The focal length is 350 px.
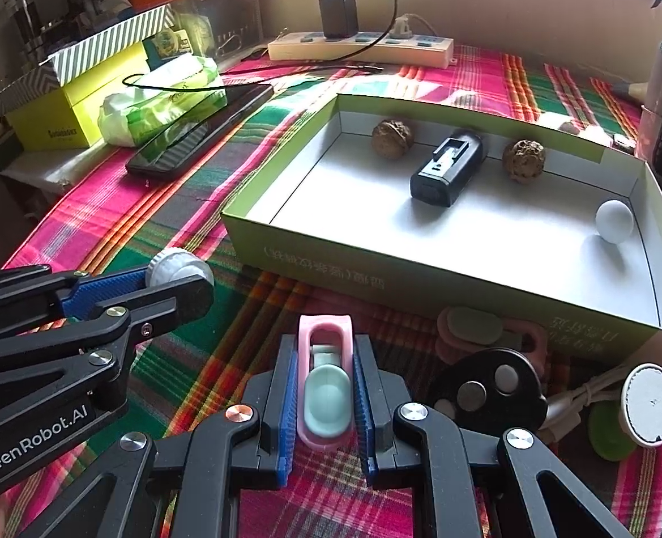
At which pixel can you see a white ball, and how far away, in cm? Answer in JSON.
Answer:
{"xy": [614, 220], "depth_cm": 15.2}

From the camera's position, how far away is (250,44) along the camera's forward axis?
1.727 ft

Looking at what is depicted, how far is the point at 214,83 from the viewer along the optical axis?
33.5 centimetres

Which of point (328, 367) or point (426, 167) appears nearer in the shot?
point (328, 367)

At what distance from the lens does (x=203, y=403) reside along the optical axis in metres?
0.138

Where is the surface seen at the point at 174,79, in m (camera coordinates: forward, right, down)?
(0.314, -0.171, -0.208)

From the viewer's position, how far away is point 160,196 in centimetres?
24.3

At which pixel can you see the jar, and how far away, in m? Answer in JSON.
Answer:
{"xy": [175, 266], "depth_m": 0.135}

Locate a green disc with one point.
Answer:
[607, 436]

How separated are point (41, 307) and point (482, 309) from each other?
180 mm

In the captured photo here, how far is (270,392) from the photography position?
0.088 metres

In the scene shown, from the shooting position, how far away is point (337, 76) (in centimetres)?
35.7

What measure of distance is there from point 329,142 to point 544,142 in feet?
0.513

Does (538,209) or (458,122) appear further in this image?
(458,122)

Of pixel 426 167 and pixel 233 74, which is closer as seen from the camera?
pixel 426 167

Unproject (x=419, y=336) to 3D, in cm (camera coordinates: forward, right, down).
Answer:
(14.9, 3.9, 3.0)

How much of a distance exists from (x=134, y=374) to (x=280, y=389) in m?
0.106

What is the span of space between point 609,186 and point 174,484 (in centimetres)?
28.9

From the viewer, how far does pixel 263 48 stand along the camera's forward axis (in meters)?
0.494

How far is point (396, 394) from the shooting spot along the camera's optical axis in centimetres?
8.9
